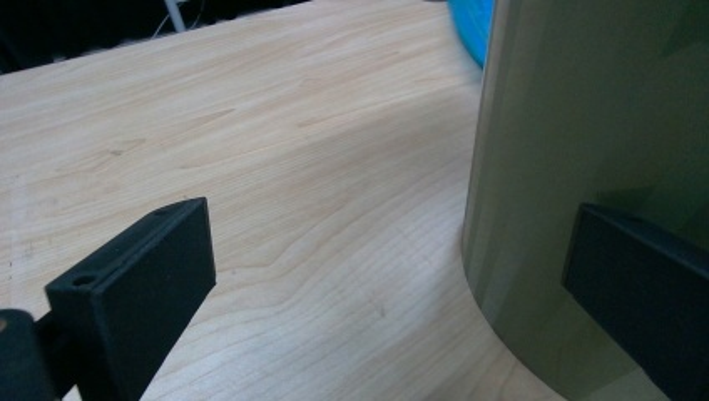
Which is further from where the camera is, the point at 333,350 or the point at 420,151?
the point at 420,151

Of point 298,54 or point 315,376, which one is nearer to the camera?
point 315,376

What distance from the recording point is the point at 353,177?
0.243 m

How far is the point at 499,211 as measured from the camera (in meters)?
0.141

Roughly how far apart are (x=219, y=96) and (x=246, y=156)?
0.094 meters

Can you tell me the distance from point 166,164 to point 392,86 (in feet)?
0.641

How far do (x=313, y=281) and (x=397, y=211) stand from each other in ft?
0.220

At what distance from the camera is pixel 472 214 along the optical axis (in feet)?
0.551

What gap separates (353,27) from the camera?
414 millimetres

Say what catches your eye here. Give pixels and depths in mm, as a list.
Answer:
- green bin [604,126]: 81 mm

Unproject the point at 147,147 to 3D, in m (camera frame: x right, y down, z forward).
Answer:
(-0.157, -0.040, 0.274)

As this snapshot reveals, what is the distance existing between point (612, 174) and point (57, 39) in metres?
2.244

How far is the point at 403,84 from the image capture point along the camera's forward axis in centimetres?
32.4

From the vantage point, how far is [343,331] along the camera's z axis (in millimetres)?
171

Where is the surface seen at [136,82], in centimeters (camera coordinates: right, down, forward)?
(-20.8, -11.3, 34.4)

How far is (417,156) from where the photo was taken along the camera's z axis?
0.256 meters

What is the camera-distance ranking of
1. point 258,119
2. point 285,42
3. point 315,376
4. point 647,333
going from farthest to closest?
1. point 285,42
2. point 258,119
3. point 315,376
4. point 647,333

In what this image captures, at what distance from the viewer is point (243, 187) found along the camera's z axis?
0.240 m
